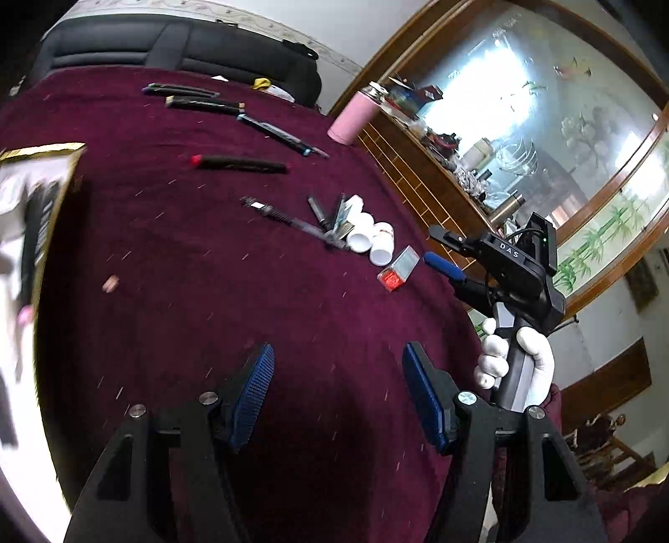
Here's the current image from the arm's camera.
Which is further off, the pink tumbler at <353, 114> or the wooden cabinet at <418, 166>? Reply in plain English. Of the pink tumbler at <353, 114> and the wooden cabinet at <418, 166>, the more distant from the viewpoint is the wooden cabinet.
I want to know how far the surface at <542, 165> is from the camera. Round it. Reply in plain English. The surface at <542, 165> lies at roughly 0.77 m from the camera.
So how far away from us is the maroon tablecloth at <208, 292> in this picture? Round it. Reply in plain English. The depth of the maroon tablecloth at <208, 292> is 0.19 m.
